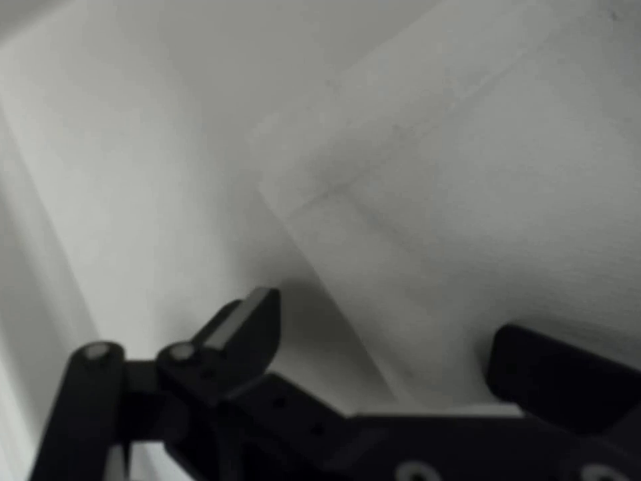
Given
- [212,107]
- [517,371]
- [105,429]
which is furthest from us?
[212,107]

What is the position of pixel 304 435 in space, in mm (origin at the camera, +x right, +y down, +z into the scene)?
(-3, 34, 86)

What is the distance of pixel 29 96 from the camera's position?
166mm

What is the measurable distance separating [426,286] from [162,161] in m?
0.092

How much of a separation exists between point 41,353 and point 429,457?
0.422ft

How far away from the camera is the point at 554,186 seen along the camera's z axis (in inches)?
5.43

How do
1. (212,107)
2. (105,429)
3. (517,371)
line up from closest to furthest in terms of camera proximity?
1. (105,429)
2. (517,371)
3. (212,107)

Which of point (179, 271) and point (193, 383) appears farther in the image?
point (179, 271)

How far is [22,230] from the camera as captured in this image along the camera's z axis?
0.532ft

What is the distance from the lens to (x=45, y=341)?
6.03 inches

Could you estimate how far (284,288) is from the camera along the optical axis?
0.149 m

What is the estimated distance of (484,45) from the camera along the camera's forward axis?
0.470 feet

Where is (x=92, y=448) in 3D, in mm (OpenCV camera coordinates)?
(-37, 34, 77)

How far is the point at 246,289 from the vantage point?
0.494 feet

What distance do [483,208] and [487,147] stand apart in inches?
0.68

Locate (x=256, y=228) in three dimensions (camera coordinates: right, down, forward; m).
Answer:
(-0.020, -0.004, 0.151)

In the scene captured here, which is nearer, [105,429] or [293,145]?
[105,429]

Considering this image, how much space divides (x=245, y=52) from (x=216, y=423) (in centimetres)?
11.3

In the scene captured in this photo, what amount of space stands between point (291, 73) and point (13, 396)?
0.422ft

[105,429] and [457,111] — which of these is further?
[457,111]

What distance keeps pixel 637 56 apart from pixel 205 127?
123 mm

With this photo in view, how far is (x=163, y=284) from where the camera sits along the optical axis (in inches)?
6.11

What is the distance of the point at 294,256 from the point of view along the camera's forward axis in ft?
0.488
